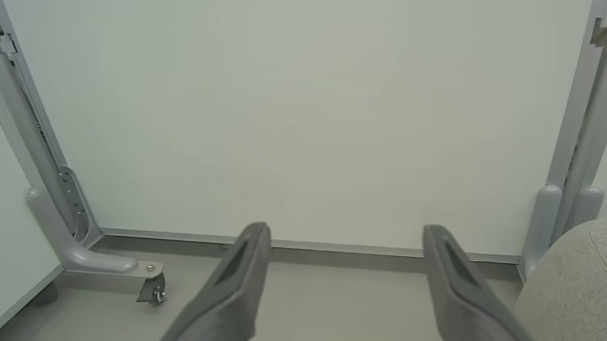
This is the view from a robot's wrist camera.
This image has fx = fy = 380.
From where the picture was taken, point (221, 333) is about 0.078 m away.
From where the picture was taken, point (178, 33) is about 0.715 m away.
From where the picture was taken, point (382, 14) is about 0.620 m away.
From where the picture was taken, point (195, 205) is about 0.866 m away.
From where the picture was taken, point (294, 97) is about 0.710 m away.
